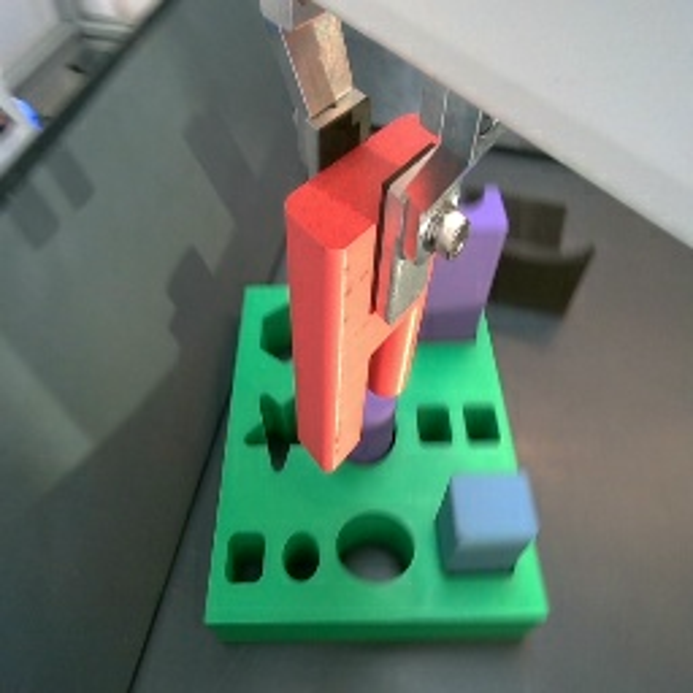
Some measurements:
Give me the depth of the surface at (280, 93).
Around 56.1 centimetres.
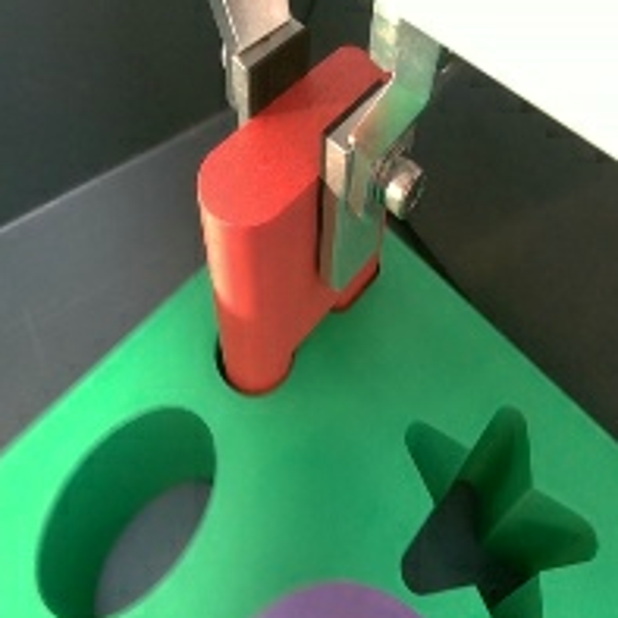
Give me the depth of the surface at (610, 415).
Around 19.5 centimetres.
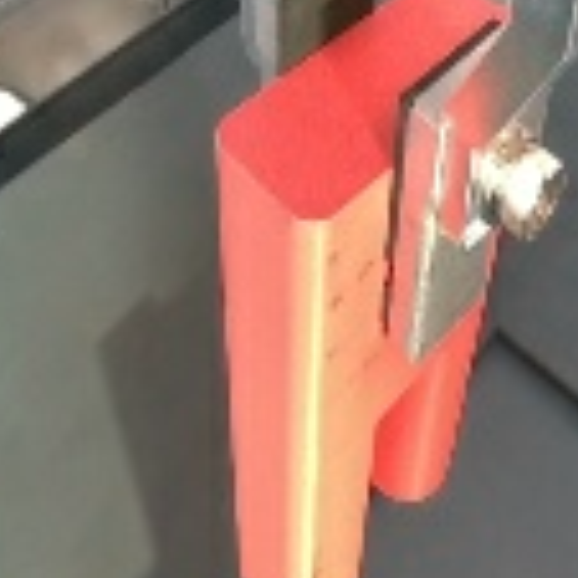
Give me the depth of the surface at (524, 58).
Around 10.8 centimetres.
